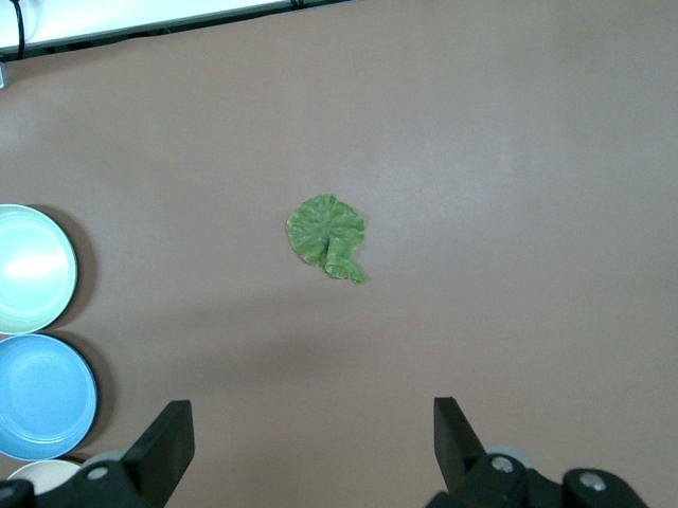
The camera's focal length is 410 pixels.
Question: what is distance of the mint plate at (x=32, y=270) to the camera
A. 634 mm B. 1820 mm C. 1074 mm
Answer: A

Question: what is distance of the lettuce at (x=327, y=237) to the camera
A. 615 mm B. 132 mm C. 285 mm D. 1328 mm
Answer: A

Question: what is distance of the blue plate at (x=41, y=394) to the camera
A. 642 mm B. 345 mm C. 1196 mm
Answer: A

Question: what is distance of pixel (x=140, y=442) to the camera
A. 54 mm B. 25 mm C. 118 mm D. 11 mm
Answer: C

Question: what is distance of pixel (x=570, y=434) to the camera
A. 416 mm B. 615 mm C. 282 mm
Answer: B

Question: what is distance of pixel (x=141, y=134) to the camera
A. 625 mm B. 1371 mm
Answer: A

